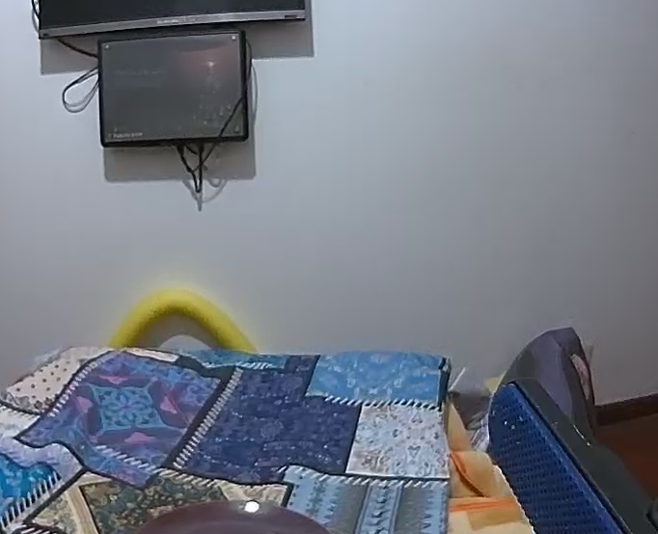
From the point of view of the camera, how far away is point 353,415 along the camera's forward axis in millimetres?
780

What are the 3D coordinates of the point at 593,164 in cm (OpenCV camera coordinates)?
(81.1, -29.1, 166.3)

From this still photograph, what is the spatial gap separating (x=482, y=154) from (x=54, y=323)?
1.31m

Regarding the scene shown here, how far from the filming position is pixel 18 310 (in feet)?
5.15

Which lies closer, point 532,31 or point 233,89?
point 233,89

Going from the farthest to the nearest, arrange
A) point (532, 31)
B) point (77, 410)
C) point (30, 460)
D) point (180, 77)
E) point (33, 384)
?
point (532, 31)
point (180, 77)
point (33, 384)
point (77, 410)
point (30, 460)

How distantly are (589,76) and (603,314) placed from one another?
733mm

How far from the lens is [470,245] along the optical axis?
5.473 ft

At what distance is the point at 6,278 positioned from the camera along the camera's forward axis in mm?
1546

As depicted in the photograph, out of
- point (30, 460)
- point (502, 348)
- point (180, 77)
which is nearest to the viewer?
point (30, 460)

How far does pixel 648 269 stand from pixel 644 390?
1.433 feet

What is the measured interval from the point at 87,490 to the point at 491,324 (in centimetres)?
135.4

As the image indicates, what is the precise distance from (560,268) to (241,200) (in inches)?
38.04

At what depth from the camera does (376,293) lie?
1669 mm

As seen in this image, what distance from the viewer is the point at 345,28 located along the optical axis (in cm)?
151.3

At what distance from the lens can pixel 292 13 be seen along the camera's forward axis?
4.686ft

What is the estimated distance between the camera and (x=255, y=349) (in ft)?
5.46

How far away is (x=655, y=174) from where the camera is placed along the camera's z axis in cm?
169.6

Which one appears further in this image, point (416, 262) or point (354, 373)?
point (416, 262)

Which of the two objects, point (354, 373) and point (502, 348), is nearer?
point (354, 373)

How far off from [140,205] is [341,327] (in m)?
0.65

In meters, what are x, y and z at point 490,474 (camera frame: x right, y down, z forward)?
(0.203, 0.254, 0.684)

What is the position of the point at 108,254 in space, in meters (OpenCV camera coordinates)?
(-0.607, -0.029, 1.570)
